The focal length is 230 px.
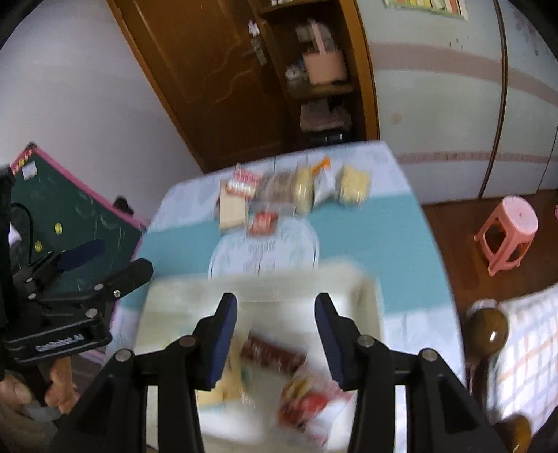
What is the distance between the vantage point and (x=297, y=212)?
407 millimetres

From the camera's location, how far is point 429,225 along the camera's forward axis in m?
1.03

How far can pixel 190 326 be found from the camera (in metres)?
0.32

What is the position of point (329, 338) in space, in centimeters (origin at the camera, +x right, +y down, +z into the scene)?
(2.3, 4.9, 8.8)

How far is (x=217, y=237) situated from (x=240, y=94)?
1.27 m

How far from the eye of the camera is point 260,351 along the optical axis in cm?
24.7

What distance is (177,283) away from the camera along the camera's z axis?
0.30m

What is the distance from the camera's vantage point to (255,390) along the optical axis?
236 millimetres

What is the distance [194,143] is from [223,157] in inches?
10.71

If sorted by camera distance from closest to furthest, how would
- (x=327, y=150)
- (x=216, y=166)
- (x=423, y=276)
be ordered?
1. (x=423, y=276)
2. (x=327, y=150)
3. (x=216, y=166)

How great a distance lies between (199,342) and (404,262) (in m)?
0.31

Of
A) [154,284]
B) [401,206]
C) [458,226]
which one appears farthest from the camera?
[458,226]

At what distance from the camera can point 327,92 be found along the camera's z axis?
79.4cm

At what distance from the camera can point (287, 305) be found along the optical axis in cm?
30.4

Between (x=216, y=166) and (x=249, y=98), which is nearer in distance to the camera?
(x=249, y=98)

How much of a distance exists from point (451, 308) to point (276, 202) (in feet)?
1.13

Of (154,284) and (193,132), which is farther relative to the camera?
(193,132)

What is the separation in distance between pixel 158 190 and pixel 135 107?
1.972 ft

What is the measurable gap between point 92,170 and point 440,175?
178.6 cm

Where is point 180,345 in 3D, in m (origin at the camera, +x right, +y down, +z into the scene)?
(-0.038, 0.046, 0.071)

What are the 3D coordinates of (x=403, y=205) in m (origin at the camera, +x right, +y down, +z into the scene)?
(0.226, -0.042, 0.362)

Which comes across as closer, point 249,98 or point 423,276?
point 423,276

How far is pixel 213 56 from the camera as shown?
1086mm
